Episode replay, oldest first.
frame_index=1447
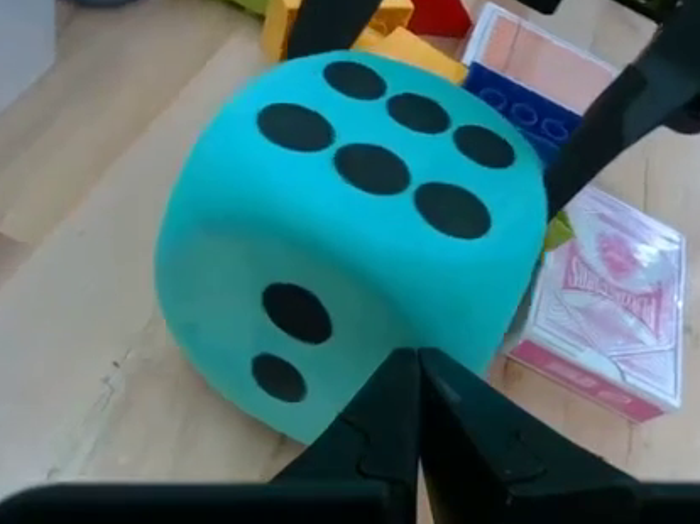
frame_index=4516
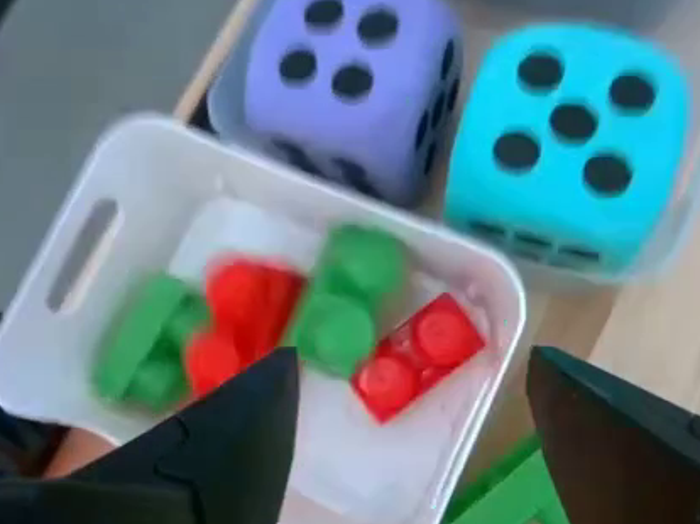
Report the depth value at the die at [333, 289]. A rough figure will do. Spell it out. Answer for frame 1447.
Eleven centimetres
